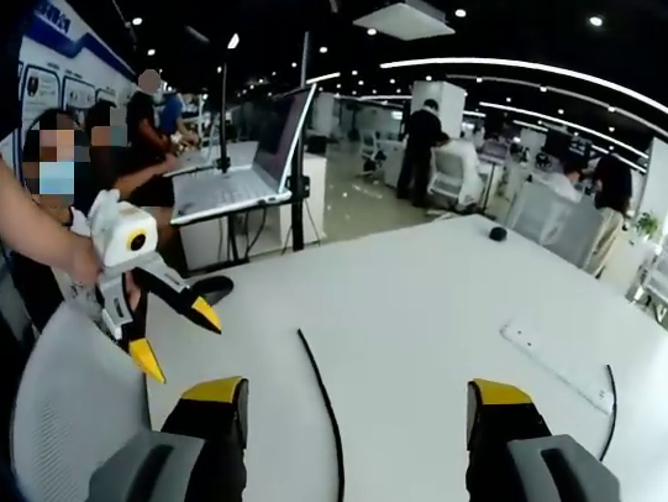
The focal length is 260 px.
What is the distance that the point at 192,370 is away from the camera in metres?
0.314

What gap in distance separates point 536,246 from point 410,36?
322.3 centimetres

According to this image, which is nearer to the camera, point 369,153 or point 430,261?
point 430,261

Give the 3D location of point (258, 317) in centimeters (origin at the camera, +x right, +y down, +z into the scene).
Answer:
(-13.1, 11.3, 43.0)

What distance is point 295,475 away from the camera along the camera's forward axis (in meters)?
0.202

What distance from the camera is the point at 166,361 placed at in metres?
0.317

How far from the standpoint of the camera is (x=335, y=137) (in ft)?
16.752

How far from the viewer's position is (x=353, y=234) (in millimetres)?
2435

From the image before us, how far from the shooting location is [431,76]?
4.154m

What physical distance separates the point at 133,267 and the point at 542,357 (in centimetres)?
63.7

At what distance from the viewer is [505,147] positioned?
8.813 feet

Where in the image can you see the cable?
[327, 403]

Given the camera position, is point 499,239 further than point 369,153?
No

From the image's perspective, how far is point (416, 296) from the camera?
0.502 meters

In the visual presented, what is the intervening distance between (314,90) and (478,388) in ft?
1.770

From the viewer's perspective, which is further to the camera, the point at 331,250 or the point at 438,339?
the point at 331,250

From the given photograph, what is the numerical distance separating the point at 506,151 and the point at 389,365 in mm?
3478

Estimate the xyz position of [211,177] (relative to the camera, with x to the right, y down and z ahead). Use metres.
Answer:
(-0.378, -0.226, 0.723)
